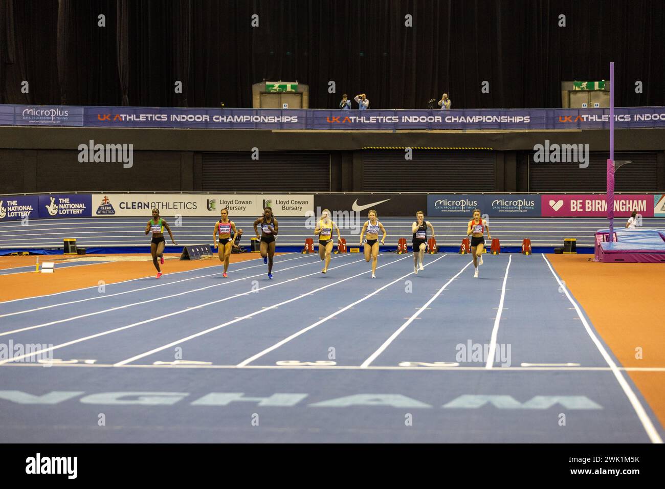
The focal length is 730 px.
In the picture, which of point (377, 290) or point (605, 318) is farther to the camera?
point (377, 290)

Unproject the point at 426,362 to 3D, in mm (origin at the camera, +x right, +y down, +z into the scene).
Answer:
(1131, 1420, 8734)

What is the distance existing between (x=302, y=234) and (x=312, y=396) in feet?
102

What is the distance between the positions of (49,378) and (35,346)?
7.28 ft

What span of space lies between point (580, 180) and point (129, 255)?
24.8 meters

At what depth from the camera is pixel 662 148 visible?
129 feet

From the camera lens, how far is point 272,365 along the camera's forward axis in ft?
28.0

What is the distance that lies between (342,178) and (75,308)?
28467mm

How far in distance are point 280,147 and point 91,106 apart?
1039cm

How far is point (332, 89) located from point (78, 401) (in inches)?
1596

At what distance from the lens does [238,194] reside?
124ft

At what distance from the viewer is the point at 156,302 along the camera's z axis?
1540cm

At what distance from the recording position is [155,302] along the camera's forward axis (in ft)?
50.2

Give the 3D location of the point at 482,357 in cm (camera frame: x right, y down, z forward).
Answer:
(186, 140, 905)

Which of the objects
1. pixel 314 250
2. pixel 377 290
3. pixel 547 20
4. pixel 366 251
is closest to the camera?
pixel 377 290

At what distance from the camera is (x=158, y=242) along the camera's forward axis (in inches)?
866

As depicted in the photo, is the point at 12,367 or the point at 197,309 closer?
the point at 12,367

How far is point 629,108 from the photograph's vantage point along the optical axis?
3891 centimetres

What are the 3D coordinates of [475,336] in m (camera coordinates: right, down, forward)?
(2.11, 1.35, 10.75)

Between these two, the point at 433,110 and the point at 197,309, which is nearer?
the point at 197,309

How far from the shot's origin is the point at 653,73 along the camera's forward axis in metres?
44.0

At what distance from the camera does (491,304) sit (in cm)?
1494

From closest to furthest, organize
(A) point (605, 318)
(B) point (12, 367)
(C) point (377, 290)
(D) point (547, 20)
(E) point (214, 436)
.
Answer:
1. (E) point (214, 436)
2. (B) point (12, 367)
3. (A) point (605, 318)
4. (C) point (377, 290)
5. (D) point (547, 20)
